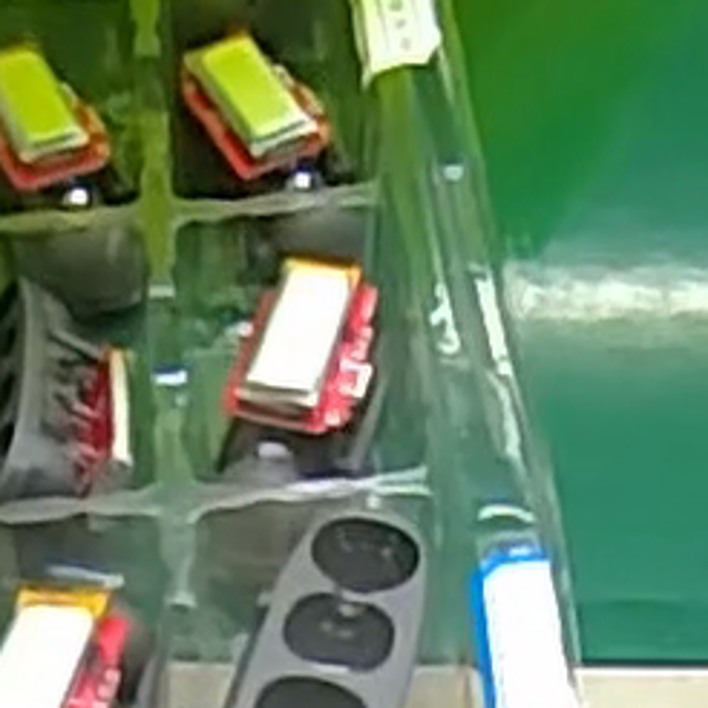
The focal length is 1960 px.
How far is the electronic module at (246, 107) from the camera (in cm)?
37.6
